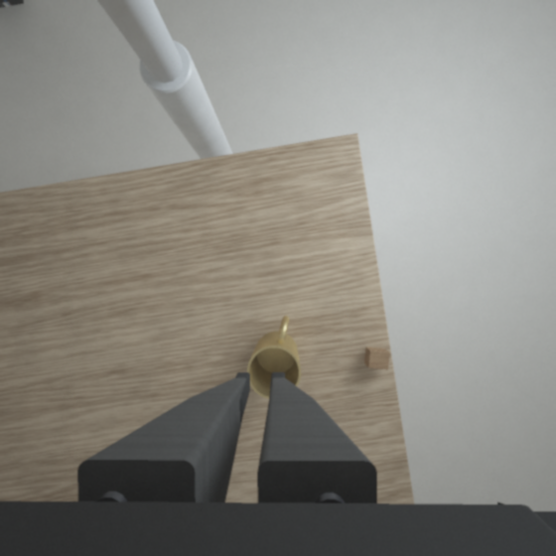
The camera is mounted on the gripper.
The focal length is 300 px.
In this picture, how far from the camera is the mug located at [274, 359], in centimeters?
Approximately 52.1 cm
In this picture, how far from the camera is the block located at [376, 357], in centimeters?
Approximately 49.3 cm
In this picture, how far from the camera is point [413, 61], in centimeters?
Approximately 112.4 cm
In this picture, how far from the camera is point [226, 171], in centimeters?
Approximately 52.5 cm
